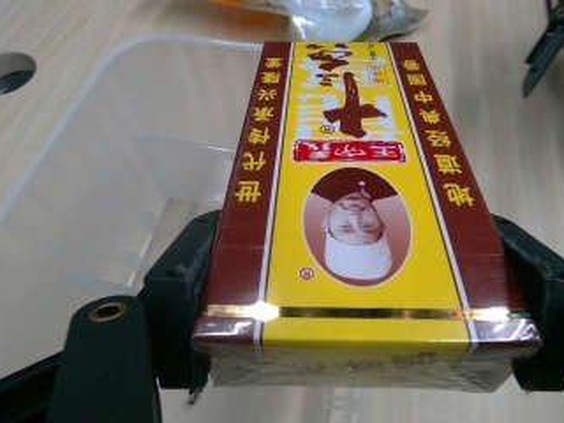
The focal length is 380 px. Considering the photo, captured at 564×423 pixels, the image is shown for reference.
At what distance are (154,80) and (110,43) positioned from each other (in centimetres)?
16.7

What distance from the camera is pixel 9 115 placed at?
30.0 centimetres

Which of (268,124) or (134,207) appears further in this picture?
(134,207)

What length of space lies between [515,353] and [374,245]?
0.099 ft

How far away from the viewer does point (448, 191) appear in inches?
3.23

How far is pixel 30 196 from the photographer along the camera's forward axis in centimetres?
15.6

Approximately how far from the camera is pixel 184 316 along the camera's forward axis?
6.6cm

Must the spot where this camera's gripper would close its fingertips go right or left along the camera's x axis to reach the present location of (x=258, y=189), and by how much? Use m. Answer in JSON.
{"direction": "left", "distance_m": 0.024}

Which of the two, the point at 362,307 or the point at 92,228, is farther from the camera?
the point at 92,228

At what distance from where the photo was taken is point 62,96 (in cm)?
30.8

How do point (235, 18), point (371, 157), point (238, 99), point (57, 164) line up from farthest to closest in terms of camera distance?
point (235, 18)
point (238, 99)
point (57, 164)
point (371, 157)

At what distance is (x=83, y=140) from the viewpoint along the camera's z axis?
0.178m

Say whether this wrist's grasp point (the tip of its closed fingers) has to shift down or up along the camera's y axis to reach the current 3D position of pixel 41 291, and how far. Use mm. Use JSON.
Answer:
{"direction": "down", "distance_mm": 26}

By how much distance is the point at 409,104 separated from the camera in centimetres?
10.5

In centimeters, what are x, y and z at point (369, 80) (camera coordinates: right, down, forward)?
(2.7, -4.1, 11.8)

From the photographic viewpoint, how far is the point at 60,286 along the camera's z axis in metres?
0.177

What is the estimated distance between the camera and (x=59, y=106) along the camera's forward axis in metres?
0.303

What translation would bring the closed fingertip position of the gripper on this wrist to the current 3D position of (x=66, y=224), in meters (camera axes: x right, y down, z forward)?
(-0.113, -0.002, 0.062)

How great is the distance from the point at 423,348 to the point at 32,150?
30.4cm

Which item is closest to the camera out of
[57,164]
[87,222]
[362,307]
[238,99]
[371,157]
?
[362,307]

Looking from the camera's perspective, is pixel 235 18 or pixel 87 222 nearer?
pixel 87 222

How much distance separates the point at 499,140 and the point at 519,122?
0.027 m

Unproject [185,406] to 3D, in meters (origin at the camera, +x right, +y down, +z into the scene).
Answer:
(-0.047, 0.097, 0.193)

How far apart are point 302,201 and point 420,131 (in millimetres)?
40

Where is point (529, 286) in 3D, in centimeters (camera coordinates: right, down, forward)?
(4.5, 1.4, 6.5)

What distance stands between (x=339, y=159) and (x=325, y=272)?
1.24 inches

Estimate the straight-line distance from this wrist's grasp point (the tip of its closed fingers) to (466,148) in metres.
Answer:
0.200
